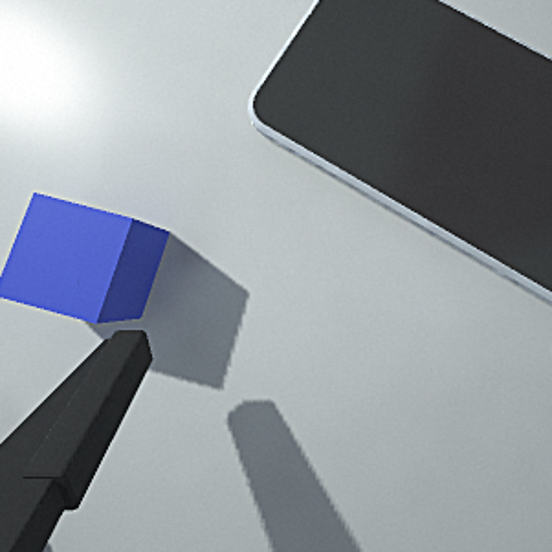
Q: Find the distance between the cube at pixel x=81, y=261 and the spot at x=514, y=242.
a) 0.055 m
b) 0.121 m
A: b)
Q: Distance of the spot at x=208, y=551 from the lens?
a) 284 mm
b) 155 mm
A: b)
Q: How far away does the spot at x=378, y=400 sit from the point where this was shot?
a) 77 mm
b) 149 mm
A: b)
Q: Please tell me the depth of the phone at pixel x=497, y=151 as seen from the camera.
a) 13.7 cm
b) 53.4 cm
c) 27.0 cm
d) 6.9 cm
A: a)
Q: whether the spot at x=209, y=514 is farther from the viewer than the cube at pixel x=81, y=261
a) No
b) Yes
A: b)
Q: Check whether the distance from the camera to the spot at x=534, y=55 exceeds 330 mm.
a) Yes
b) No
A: b)
